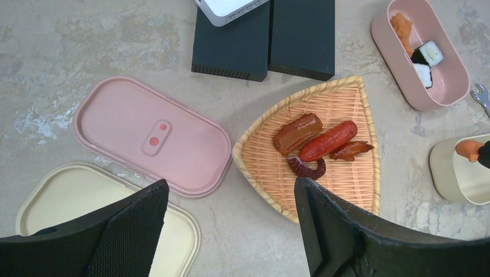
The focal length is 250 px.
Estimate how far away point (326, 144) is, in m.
0.329
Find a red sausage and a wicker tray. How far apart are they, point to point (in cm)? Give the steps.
Red sausage: pixel (342, 133), depth: about 33.6 cm
Wicker tray: pixel (334, 99), depth: about 35.4 cm
Offset in the image plane: about 4.9 cm
Depth offset = 35.4 - 33.6 = 1.8 cm
Total distance = sqrt(offset in the image plane^2 + depth offset^2) = sqrt(4.9^2 + 1.8^2) = 5.2 cm
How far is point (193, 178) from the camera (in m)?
0.309
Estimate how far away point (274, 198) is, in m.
0.299
